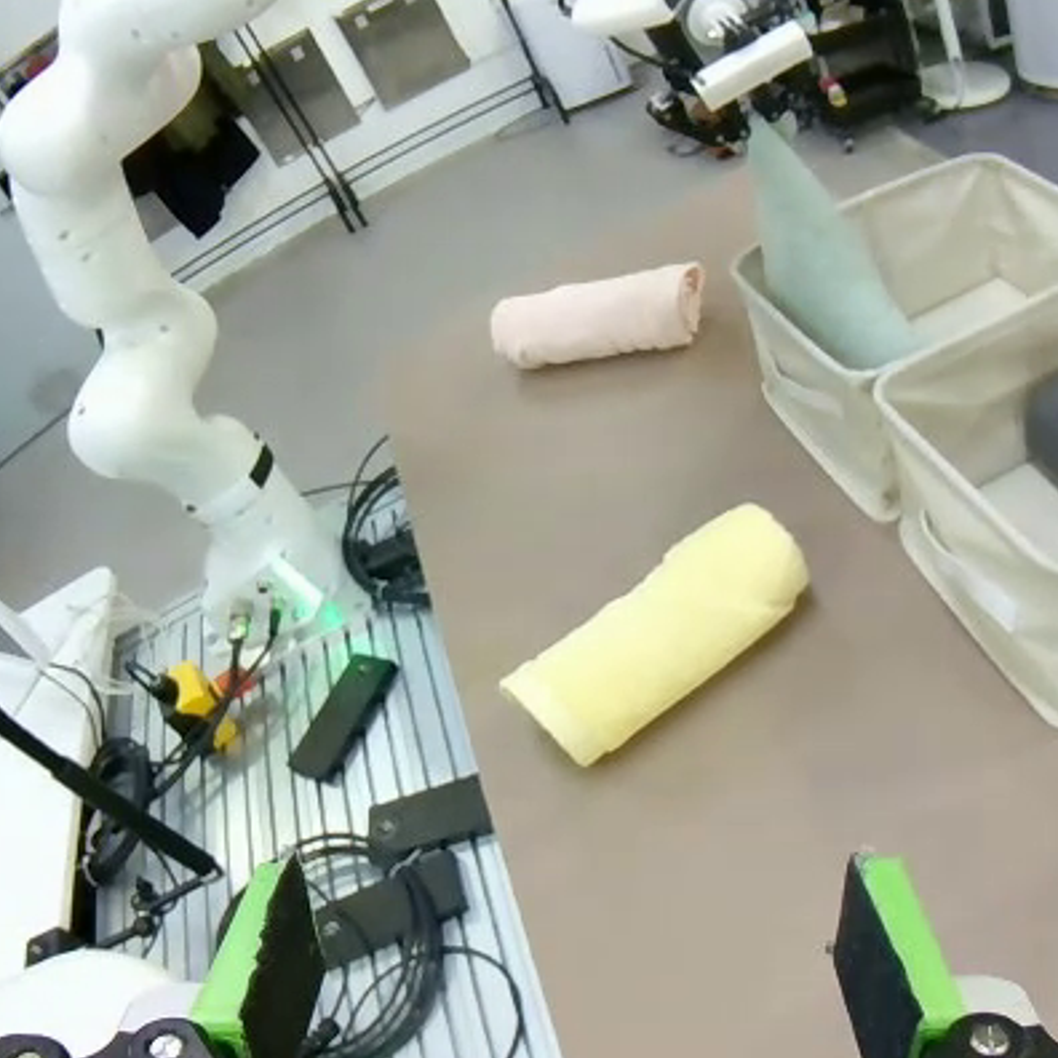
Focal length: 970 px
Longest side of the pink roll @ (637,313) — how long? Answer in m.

0.221 m.

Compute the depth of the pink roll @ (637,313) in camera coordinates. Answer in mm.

928 mm.

